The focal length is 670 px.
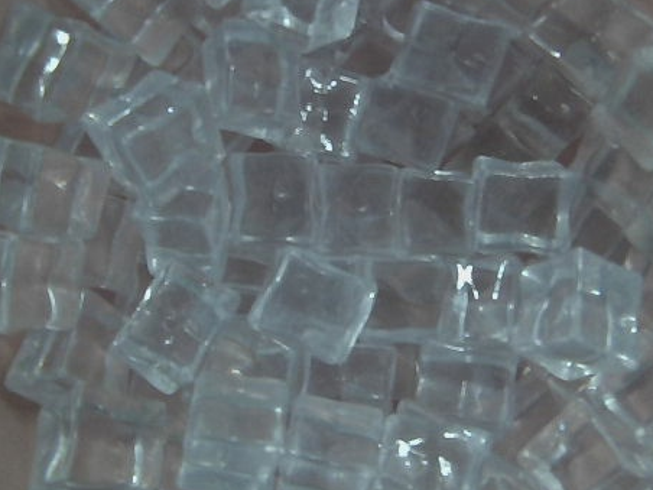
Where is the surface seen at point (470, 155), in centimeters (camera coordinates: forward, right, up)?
(17.7, 3.8, 2.4)

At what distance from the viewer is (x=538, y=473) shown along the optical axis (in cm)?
16.9

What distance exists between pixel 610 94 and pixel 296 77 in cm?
7.5

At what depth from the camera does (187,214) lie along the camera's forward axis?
16.7 centimetres

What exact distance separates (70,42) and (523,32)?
0.108 m

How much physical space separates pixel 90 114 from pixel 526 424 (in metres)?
0.132

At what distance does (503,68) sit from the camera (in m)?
0.170

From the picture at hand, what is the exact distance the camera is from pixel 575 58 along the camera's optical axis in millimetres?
163

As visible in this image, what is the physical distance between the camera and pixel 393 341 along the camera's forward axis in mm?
180

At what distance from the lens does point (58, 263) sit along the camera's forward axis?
16.0 centimetres

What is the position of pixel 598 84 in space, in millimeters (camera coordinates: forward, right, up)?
(163, 66, 39)

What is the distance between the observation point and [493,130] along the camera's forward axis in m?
0.177

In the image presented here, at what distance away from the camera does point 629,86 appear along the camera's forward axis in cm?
15.6

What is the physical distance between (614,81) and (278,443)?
11.7cm

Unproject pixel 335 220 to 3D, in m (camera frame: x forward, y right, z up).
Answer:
(0.176, 0.002, 0.006)

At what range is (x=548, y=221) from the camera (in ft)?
0.576

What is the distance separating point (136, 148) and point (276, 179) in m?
0.035
